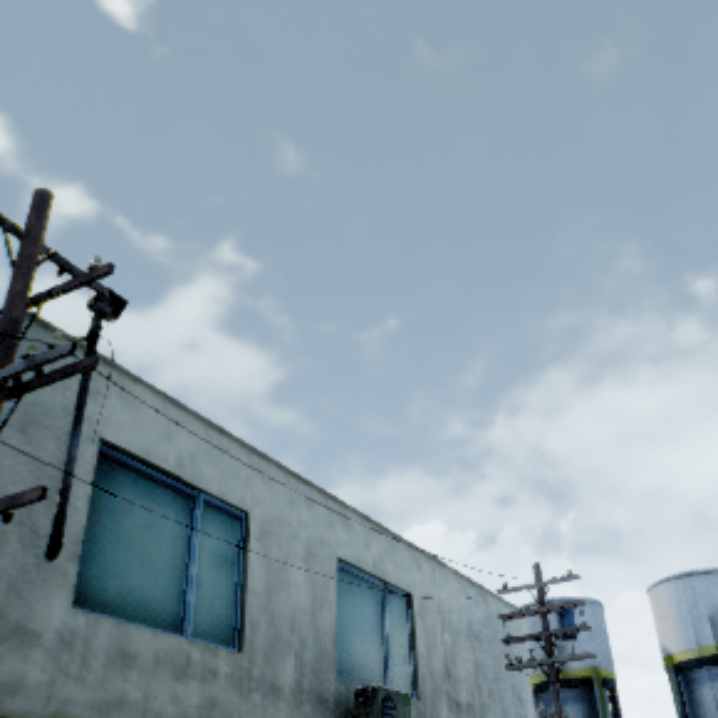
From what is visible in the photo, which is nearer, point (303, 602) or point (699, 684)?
point (303, 602)

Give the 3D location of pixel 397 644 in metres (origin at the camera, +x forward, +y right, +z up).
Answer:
(17.84, 0.93, -6.46)

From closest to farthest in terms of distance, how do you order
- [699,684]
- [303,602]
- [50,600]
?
1. [50,600]
2. [303,602]
3. [699,684]

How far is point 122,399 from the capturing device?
40.1 feet

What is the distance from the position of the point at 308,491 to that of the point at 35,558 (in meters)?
6.70

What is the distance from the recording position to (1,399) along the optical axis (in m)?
7.80

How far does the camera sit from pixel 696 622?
3025 cm

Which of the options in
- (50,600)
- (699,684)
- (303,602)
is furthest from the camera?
(699,684)

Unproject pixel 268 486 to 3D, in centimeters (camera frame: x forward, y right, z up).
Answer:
(1493, -162, -239)

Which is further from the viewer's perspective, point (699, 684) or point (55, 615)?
point (699, 684)

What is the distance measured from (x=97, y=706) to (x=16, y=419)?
374 cm

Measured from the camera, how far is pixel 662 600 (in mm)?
31726

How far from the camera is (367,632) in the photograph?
16943 millimetres

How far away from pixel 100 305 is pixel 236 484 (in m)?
3.97

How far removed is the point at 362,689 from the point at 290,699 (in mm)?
1774

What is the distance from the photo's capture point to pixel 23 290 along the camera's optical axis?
27.7ft

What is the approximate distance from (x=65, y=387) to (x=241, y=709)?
5630 mm

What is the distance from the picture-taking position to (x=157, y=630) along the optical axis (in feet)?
38.3

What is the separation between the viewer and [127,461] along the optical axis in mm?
12171

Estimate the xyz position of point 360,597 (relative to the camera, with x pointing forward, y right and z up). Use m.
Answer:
(17.10, 0.09, -5.15)

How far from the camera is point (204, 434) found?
1371cm

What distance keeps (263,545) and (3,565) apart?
5.28 metres
